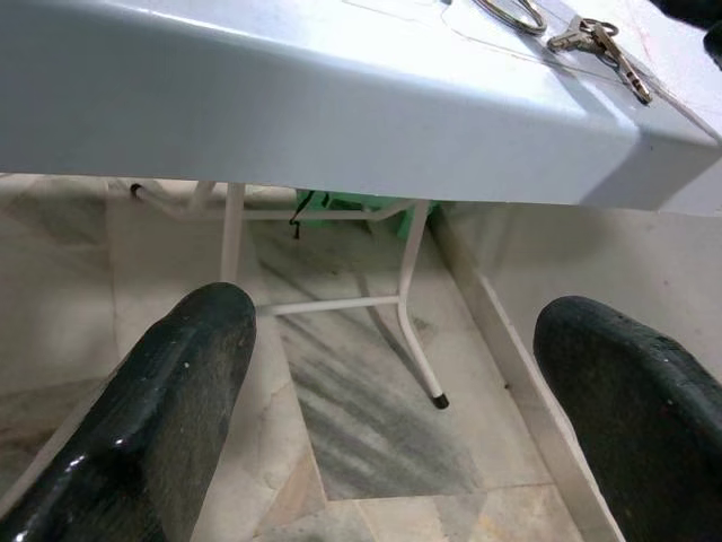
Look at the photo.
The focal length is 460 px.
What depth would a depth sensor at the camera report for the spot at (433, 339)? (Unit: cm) roughly 104.0 cm
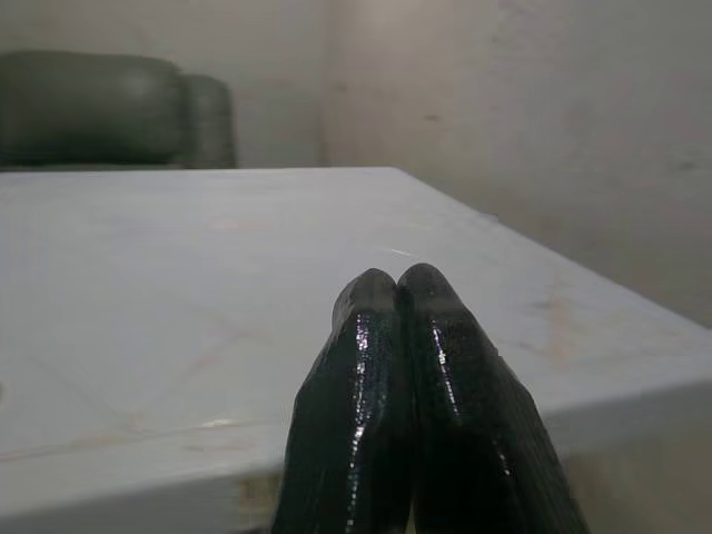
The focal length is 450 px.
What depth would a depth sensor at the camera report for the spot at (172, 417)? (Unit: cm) roughly 24.2 cm
